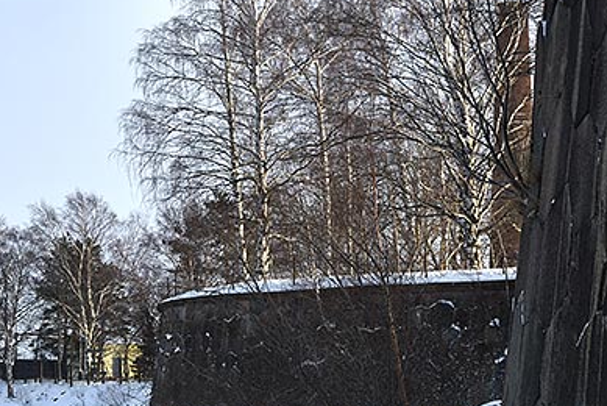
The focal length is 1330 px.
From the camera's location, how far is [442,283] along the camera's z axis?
606 inches

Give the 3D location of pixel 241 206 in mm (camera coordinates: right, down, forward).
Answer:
(-1174, 74, 25067)

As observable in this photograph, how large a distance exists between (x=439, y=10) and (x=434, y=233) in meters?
3.39

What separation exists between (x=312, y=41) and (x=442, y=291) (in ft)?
34.0

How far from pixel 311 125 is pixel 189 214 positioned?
375 centimetres

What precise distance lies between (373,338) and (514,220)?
8.86 meters

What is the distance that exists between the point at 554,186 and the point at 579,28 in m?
0.50

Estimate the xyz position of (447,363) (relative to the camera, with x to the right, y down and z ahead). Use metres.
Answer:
(1.28, 1.43, 12.06)

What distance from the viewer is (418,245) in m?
13.8

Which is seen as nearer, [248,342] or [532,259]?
[532,259]

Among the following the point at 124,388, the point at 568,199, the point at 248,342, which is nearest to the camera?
the point at 568,199

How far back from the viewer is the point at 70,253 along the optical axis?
2021 inches

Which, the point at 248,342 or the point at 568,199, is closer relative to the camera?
the point at 568,199

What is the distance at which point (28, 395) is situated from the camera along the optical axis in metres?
46.9

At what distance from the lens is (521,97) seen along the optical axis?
2179 centimetres

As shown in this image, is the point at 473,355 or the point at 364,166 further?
the point at 364,166

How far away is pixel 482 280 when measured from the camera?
51.0 feet

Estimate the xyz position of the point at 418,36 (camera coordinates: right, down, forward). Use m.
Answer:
(1.82, -2.63, 21.17)

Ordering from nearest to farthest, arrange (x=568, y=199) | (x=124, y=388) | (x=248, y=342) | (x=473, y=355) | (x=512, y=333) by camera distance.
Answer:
(x=568, y=199), (x=512, y=333), (x=473, y=355), (x=248, y=342), (x=124, y=388)

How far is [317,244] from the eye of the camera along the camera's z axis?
11.8 meters

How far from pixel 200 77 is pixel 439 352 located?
15.0 metres

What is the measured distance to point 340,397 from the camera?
424 inches

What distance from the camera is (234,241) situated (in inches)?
951
